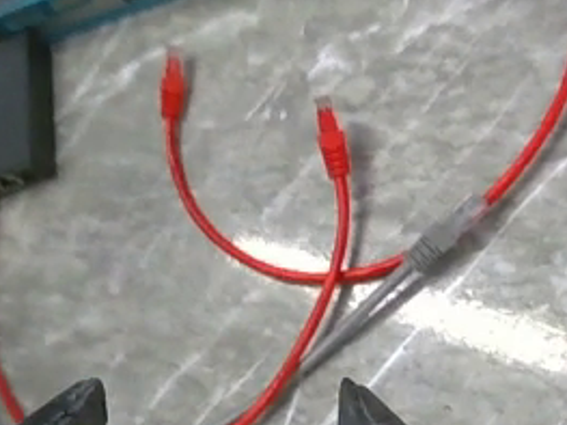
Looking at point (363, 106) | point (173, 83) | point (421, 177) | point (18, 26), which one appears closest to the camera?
point (421, 177)

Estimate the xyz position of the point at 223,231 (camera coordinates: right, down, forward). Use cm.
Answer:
(-3.3, 1.1, 46.0)

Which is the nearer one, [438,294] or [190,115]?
[438,294]

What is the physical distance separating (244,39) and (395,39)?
0.307 feet

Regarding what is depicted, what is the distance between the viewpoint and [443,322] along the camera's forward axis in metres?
0.388

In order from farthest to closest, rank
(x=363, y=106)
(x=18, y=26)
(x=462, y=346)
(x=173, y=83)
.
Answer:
(x=18, y=26)
(x=173, y=83)
(x=363, y=106)
(x=462, y=346)

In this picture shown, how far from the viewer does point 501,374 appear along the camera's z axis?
36.8 centimetres

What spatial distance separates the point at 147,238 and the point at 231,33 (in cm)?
13.0

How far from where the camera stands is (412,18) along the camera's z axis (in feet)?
1.491

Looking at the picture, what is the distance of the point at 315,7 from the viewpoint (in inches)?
19.12

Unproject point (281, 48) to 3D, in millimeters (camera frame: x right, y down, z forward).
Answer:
(-2, -91, 487)

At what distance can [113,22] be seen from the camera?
55.6 cm

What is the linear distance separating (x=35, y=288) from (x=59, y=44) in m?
0.170

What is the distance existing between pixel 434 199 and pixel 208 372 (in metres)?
0.143

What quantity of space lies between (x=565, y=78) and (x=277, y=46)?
16.6 centimetres

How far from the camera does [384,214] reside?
1.382ft

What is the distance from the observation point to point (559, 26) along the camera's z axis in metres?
0.416

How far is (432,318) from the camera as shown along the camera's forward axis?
1.282 feet

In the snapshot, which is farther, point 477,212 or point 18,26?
point 18,26

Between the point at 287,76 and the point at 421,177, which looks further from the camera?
the point at 287,76

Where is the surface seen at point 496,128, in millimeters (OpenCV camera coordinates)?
(101, -39, 411)

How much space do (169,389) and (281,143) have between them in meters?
0.144

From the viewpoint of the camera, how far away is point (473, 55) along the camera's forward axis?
0.431 m
